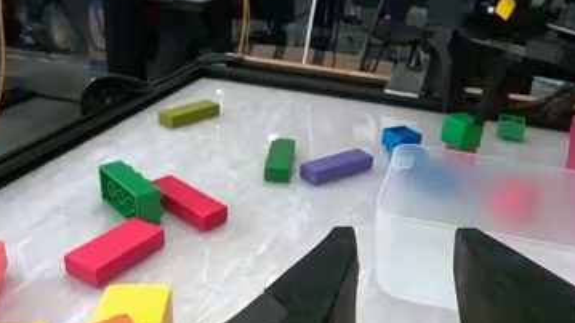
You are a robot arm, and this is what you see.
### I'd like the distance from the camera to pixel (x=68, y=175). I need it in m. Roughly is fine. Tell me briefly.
Looks like 0.49 m.

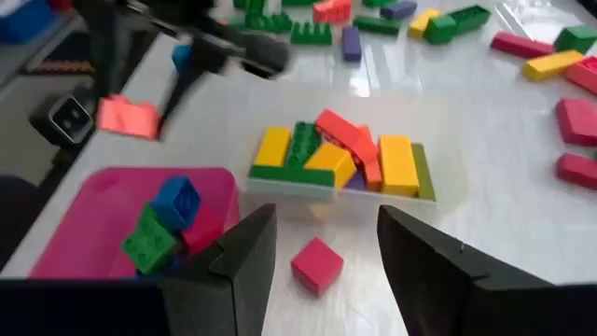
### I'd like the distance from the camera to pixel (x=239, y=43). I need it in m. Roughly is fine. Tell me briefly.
Looks like 0.22 m.

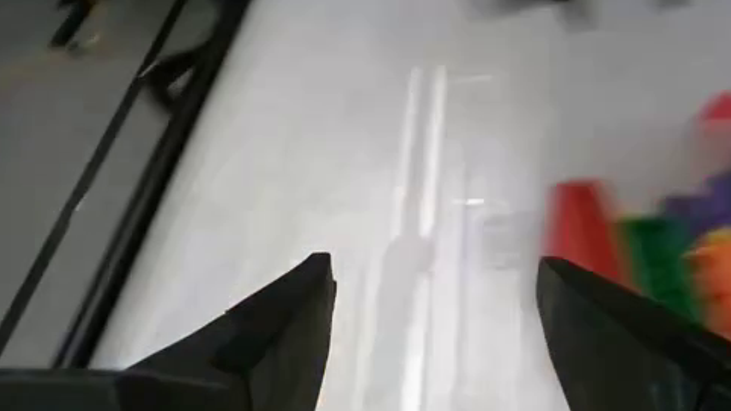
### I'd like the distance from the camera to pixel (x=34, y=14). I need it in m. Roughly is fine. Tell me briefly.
Looks like 3.06 m.

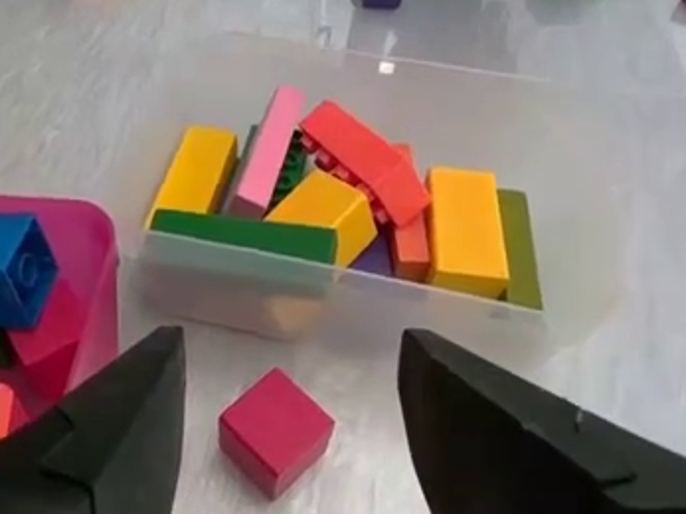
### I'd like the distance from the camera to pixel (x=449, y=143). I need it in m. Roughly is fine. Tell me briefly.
Looks like 0.35 m.

